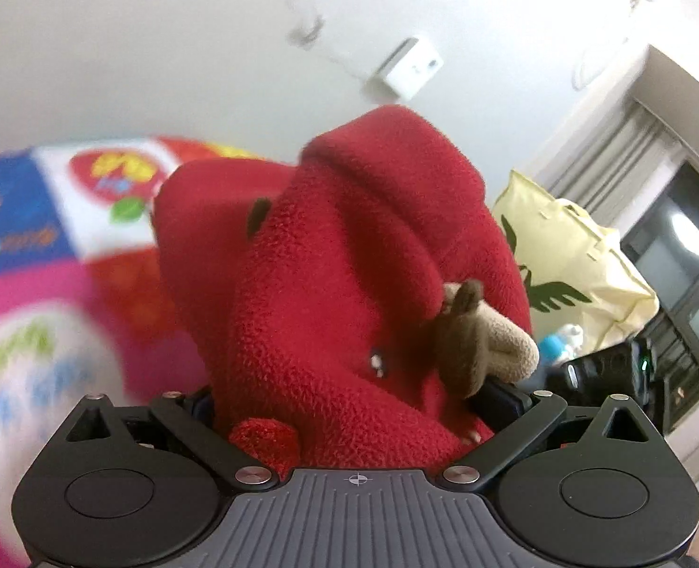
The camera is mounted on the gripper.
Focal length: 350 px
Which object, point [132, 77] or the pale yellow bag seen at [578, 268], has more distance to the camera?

The pale yellow bag seen at [578, 268].

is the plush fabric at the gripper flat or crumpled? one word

Crumpled

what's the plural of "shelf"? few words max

It's "shelves"

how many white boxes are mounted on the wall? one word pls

One

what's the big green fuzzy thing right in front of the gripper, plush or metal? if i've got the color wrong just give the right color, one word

Red

